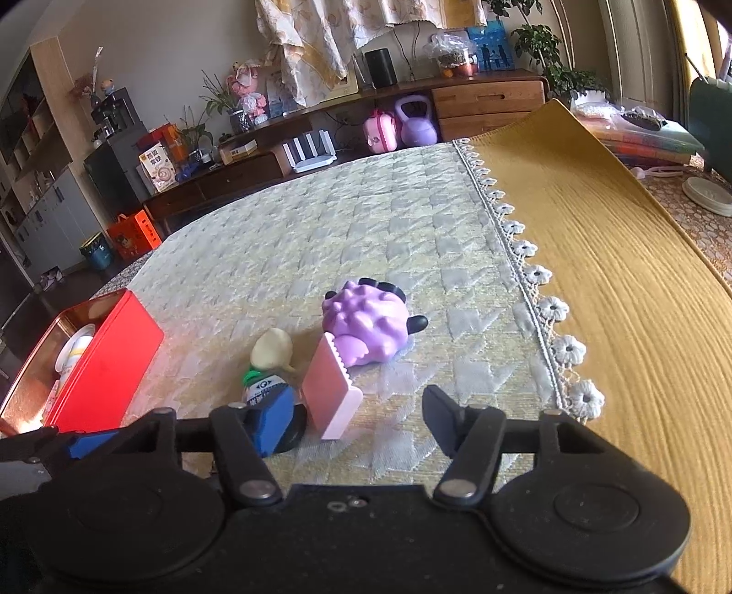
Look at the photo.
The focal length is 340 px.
farther from camera: the spot at [155, 199] or the spot at [329, 116]? -> the spot at [155, 199]
farther from camera: the spot at [186, 111] or the spot at [514, 351]? -> the spot at [186, 111]
farther from camera: the spot at [214, 188] or the spot at [389, 209]? -> the spot at [214, 188]
